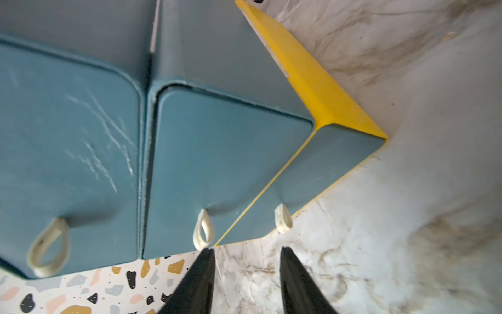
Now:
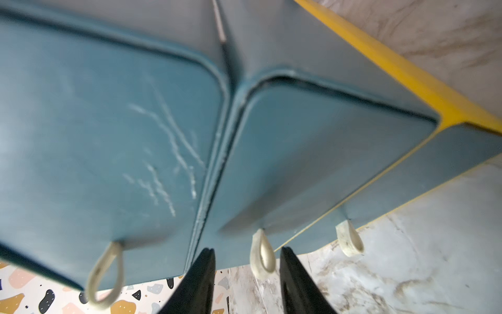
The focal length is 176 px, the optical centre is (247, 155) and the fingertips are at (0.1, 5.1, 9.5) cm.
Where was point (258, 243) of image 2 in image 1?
[200, 220]
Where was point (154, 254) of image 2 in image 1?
[104, 234]
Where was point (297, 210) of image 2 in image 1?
[231, 192]
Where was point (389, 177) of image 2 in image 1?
[301, 166]
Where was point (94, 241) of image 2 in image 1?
[39, 218]
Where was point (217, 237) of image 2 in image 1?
[164, 216]
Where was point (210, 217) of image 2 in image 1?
[152, 195]
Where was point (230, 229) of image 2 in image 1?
[174, 208]
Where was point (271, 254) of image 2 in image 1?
[210, 229]
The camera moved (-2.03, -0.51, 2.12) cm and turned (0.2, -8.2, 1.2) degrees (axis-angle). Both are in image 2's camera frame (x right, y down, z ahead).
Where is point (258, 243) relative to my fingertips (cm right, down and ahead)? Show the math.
Match in image 1: (200, 220)
Lens distortion: small
With the camera's turn undone = (200, 220) rotated by (-0.2, 8.2, -1.2) degrees = (227, 220)
Parallax in x = 227 − 258 = -31 px
Pixels from centre = 227 − 247 = -20 px
Depth = (focal length × move right − pixels from centre × move ahead) / parallax = (176 × (-2.03) − (-20) × 2.12) / (-31) = (-357.28 − (-42.4)) / (-31) = -314.88 / (-31) = 10.2 cm
Right of the camera ≈ 0.7 cm
Down from the camera ≈ 4.7 cm
From the fingertips = (right, down, depth) − fingertips = (0.7, 4.7, 10.2) − (0.1, 5.1, 9.5) = (0.6, -0.4, 0.7) cm
Between the fingers? maybe
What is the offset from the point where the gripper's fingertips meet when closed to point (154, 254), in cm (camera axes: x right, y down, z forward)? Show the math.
Match in image 1: (104, 234)
Lens distortion: small
With the camera's turn undone = (104, 234) rotated by (-0.2, 8.2, -1.2) degrees = (143, 230)
Parallax in y = 230 − 254 = -24 px
Pixels from centre = 230 − 155 = 75 px
Depth = (focal length × move down − pixels from centre × move ahead) / parallax = (176 × (-0.51) − 75 × 2.12) / (-24) = (-89.76 − 159) / (-24) = -248.76 / (-24) = 10.4 cm
Right of the camera ≈ -5.5 cm
Down from the camera ≈ 5.4 cm
From the fingertips = (right, down, depth) − fingertips = (-5.5, 5.4, 10.4) − (0.1, 5.1, 9.5) = (-5.6, 0.3, 0.9) cm
Between the fingers? no
